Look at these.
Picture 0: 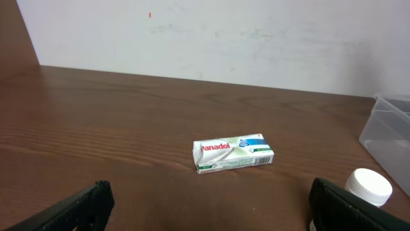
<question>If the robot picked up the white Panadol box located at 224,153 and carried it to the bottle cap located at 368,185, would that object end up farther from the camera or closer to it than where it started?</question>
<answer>Closer.</answer>
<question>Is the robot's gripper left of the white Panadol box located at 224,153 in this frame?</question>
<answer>Yes.</answer>
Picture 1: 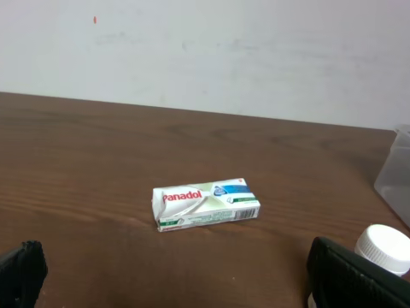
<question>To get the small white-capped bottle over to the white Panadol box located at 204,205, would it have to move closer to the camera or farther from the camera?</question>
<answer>Farther.</answer>
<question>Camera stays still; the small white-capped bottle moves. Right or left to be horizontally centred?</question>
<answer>Left.</answer>
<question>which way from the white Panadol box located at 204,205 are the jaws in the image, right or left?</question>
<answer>Left.</answer>
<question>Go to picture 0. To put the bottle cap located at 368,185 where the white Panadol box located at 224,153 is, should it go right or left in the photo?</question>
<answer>Left.</answer>
